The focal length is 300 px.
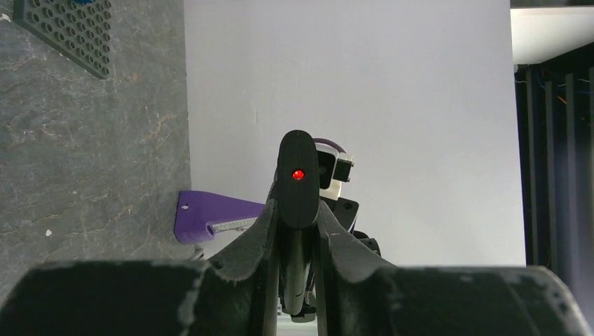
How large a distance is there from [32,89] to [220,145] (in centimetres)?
54.7

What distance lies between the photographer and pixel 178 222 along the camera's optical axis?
0.65 meters

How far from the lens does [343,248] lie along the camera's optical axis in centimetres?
8.9

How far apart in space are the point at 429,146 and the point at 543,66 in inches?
67.19

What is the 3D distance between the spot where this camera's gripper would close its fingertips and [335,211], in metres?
0.14

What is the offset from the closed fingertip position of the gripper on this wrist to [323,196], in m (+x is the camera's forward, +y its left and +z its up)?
(0.169, -0.025, -0.010)

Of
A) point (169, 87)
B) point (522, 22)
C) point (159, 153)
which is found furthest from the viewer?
point (522, 22)

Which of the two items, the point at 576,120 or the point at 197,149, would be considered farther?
the point at 576,120

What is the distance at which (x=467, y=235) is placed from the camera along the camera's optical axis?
34.32 inches

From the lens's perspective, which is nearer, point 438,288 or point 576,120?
point 438,288

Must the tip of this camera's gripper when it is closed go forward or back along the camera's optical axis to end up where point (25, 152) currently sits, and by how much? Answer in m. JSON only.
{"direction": "forward", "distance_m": 0.131}

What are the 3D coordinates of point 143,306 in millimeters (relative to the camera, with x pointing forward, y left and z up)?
(31, 17, -15)

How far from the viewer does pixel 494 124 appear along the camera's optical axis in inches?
34.55

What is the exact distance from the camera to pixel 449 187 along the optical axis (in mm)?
870

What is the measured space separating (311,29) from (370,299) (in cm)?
91.1

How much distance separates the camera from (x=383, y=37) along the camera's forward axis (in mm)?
864

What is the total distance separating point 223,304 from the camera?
47 mm

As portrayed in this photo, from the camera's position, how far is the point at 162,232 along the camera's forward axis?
1.904ft

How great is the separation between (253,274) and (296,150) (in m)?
0.05

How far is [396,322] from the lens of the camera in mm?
34

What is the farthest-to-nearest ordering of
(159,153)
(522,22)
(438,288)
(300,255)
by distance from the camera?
(522,22)
(159,153)
(300,255)
(438,288)

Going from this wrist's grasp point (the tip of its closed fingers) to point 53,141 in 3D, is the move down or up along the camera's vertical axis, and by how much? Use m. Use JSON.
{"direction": "up", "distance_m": 0.048}

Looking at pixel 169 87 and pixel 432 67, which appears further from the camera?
pixel 432 67

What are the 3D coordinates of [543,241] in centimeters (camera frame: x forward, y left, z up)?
(206.7, -167.4, -51.2)

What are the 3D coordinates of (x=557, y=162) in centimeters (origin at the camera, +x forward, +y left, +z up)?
(192.9, -165.2, 3.5)

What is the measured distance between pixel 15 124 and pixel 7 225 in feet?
0.30

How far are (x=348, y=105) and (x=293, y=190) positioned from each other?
0.79m
